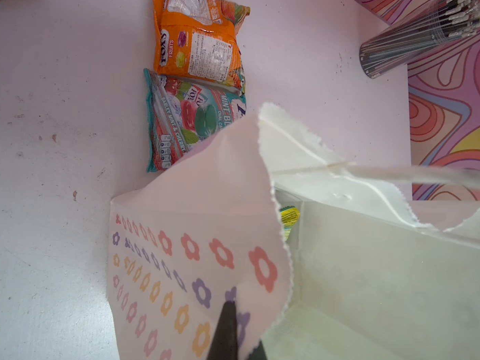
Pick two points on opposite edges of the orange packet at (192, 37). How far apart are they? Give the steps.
Actual span: about 10.7 cm
Edge pixels: (155, 35), (236, 40)
Span in the image = sqrt((236 - 155)^2 + (40 - 35)^2) = 81 px
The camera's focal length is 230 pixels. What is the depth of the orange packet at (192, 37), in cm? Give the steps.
Depth = focal length * actual span / span in the image = 230 * 10.7 / 81 = 30.4 cm
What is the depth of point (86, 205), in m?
0.27
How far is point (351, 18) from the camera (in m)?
0.54
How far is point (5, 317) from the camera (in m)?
0.23
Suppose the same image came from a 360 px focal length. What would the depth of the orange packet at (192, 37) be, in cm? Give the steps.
Depth = focal length * actual span / span in the image = 360 * 10.7 / 81 = 47.6 cm
